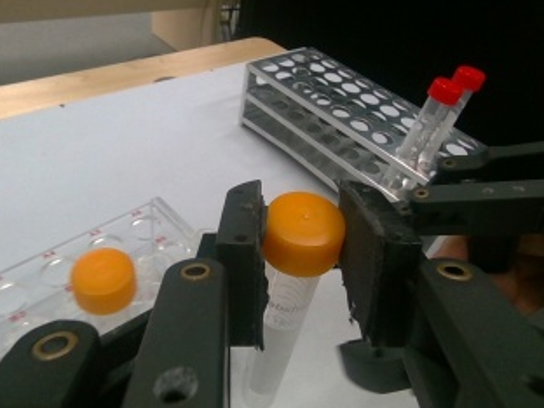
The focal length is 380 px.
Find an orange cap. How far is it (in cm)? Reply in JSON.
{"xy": [103, 272], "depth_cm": 12.5}
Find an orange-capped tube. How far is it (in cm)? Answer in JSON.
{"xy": [304, 236], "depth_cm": 9.8}
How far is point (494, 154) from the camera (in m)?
0.155
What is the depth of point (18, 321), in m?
0.161
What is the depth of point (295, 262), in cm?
9.9
